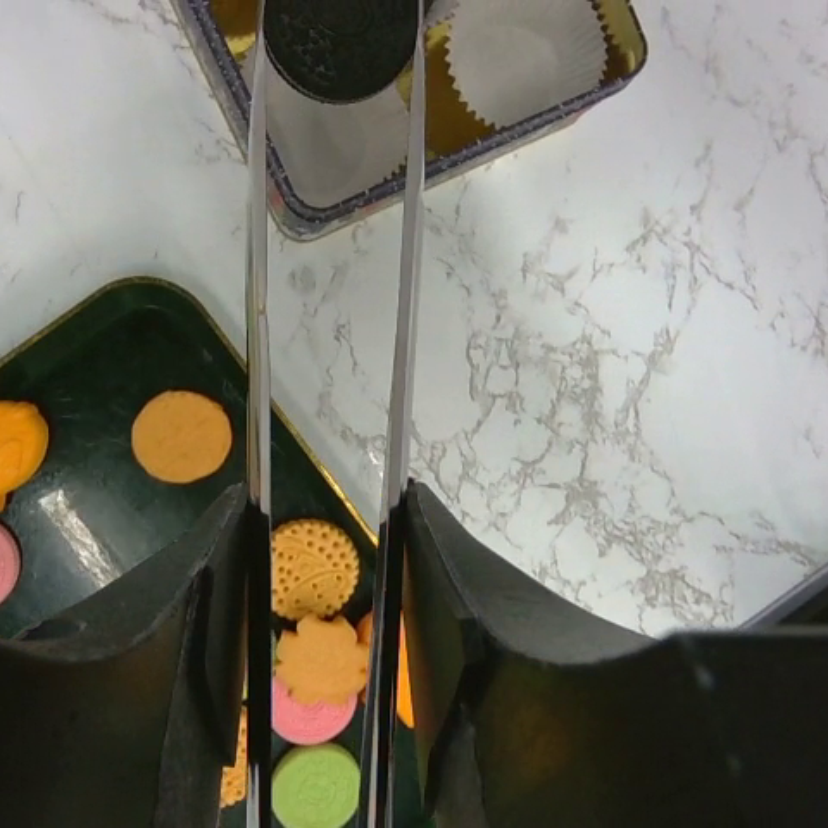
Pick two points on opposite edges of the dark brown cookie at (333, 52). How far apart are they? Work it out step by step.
Actual size ~ 4.0 cm
Endpoints: (269, 52), (413, 52)
Size in pixels = 413 - 269 = 144 px
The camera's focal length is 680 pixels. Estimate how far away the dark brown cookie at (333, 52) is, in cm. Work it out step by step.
Distance = focal length * actual size / size in pixels = 680 * 4.0 / 144 = 18.9 cm
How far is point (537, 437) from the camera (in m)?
0.343
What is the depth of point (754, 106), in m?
0.356
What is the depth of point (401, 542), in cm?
14.0
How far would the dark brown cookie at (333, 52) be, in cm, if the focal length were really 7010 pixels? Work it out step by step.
Distance = focal length * actual size / size in pixels = 7010 * 4.0 / 144 = 194.7 cm
